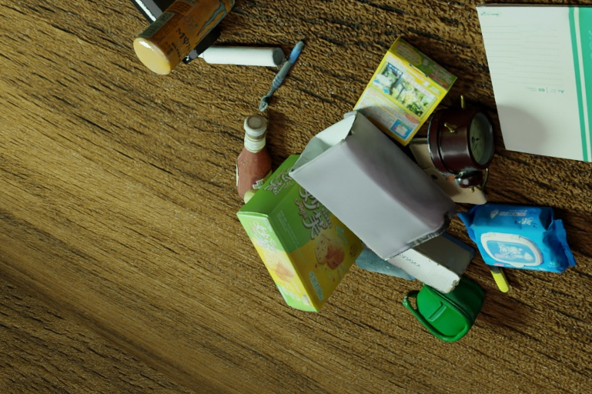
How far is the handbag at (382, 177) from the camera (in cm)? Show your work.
Endpoints: (318, 134), (433, 238)
Physical size ≈ 21.5 cm
Size in the image = √((433 − 318)² + (238 − 134)²) = 155 px
Focal length ≈ 710 px
Distance from the camera = focal length × physical size / size in the image = 710 × 21.5 / 155 = 98.5 cm
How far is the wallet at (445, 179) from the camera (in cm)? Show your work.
Endpoints: (409, 143), (481, 204)
Physical size ≈ 12.9 cm
Size in the image = √((481 − 409)² + (204 − 143)²) = 94 px
Distance from the camera = focal length × physical size / size in the image = 710 × 12.9 / 94 = 97.4 cm
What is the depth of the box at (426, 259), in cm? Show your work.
Endpoints: (393, 256), (452, 290)
Physical size ≈ 10.8 cm
Size in the image = √((452 − 393)² + (290 − 256)²) = 68 px
Distance from the camera = focal length × physical size / size in the image = 710 × 10.8 / 68 = 112.8 cm
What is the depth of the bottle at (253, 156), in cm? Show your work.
Endpoints: (253, 114), (244, 198)
Physical size ≈ 14.2 cm
Size in the image = √((253 − 244)² + (198 − 114)²) = 84 px
Distance from the camera = focal length × physical size / size in the image = 710 × 14.2 / 84 = 120.0 cm
